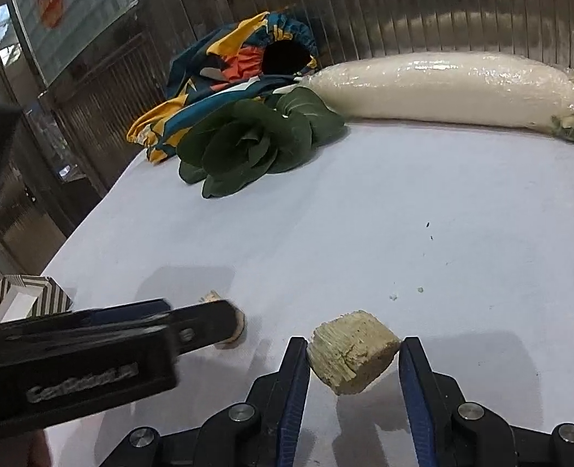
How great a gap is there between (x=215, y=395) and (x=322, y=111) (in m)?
0.274

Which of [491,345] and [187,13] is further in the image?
[187,13]

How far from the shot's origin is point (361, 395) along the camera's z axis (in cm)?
13.4

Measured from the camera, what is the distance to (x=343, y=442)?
0.397ft

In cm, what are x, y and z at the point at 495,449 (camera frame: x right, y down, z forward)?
(4.3, 4.7, 5.1)

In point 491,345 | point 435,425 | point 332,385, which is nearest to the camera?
point 435,425

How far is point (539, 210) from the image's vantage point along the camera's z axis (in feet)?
0.549

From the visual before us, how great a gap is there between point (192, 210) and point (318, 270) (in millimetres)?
170

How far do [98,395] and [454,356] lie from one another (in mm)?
140

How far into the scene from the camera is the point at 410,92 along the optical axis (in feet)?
0.889

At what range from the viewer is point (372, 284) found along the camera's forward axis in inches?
7.01

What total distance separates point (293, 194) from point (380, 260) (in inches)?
4.30

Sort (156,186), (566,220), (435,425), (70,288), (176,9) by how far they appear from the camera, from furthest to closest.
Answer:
(176,9) → (156,186) → (70,288) → (566,220) → (435,425)

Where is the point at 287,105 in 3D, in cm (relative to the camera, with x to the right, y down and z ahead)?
(-0.3, -13.0, 32.6)

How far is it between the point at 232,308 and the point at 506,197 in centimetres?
18.3

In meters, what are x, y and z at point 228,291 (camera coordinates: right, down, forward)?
(-0.039, 0.037, 0.217)

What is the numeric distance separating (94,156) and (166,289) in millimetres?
1071

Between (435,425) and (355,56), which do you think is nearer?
(435,425)

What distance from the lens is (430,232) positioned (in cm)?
18.9

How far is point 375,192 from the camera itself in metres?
0.237

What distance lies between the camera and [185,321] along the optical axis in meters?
0.131

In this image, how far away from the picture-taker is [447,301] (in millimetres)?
152

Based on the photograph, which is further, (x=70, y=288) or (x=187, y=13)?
(x=187, y=13)
